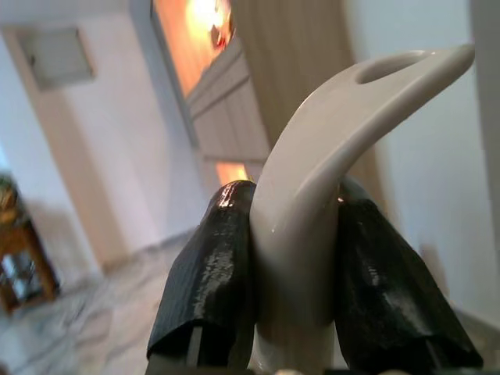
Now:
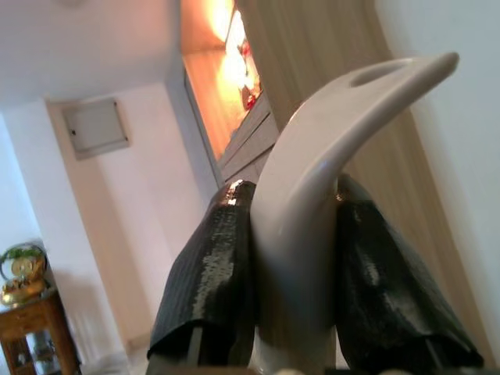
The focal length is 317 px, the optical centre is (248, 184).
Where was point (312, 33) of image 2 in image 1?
out of view
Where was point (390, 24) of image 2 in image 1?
out of view
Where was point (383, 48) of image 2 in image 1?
[338, 0]
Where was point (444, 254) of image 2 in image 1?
[370, 174]
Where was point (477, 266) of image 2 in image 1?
[392, 184]
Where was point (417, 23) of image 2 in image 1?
out of view
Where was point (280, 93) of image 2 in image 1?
[249, 35]
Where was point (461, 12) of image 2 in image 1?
out of view
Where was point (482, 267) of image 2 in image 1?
[395, 184]
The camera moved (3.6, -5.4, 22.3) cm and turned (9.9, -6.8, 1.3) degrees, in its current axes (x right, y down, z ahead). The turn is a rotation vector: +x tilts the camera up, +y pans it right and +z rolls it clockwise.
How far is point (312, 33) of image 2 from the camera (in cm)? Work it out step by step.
In image 1: out of view, so can't triangulate
Estimated depth ~ 96.7 cm
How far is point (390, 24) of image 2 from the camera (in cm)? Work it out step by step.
In image 1: out of view, so can't triangulate
Estimated depth ~ 98.9 cm
